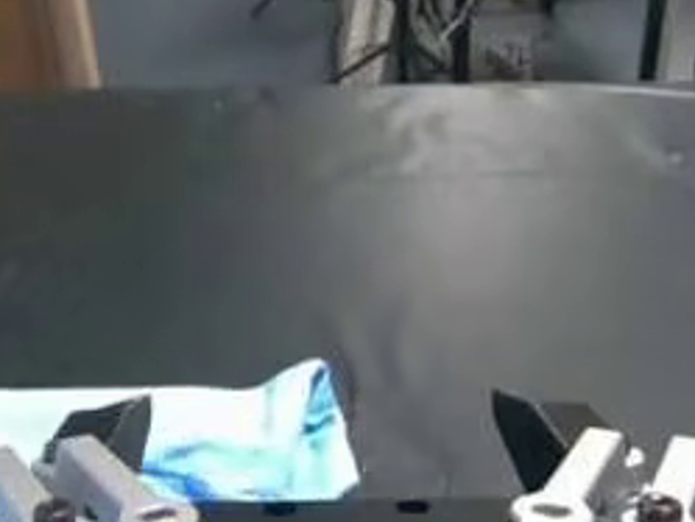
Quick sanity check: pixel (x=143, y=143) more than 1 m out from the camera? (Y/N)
N
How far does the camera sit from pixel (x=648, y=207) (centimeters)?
48.3
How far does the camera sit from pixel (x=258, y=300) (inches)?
16.6
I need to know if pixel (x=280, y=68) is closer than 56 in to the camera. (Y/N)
N
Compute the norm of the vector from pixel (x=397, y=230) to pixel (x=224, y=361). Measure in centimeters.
12.7
